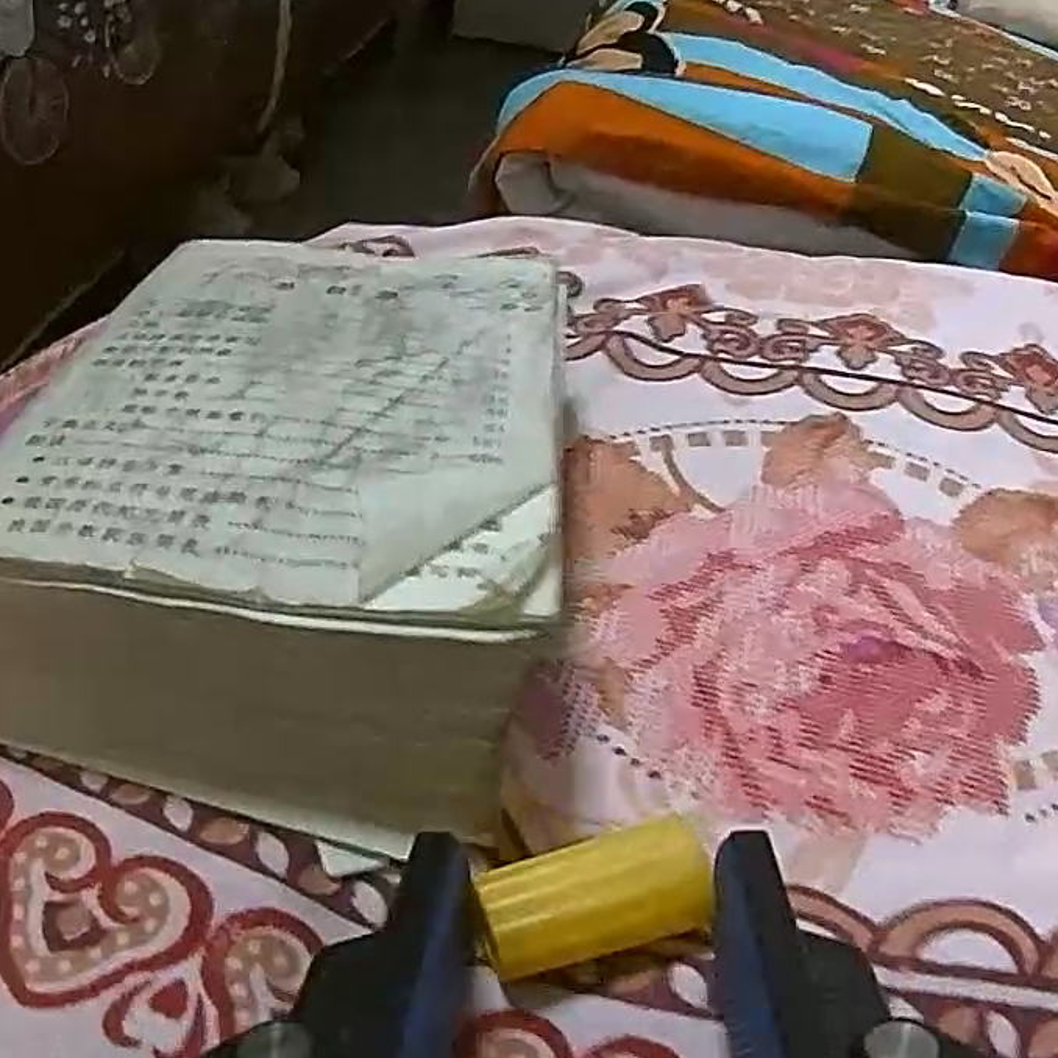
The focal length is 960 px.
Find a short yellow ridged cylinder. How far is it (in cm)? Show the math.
Location: (589, 915)
Endpoints: (480, 925), (712, 869)
Span in the image = √((712 − 480)² + (925 − 869)²) = 239 px
Physical span ≈ 2.9 cm
Depth = focal length × physical span / span in the image = 960 × 2.9 / 239 = 11.6 cm
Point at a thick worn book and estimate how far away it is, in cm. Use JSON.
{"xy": [273, 539], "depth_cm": 11.6}
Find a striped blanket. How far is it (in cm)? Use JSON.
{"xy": [990, 103], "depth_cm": 93.2}
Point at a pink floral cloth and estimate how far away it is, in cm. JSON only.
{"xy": [990, 509], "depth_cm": 18.9}
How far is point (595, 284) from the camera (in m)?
0.245
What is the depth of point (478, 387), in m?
0.154
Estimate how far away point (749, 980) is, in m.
0.095
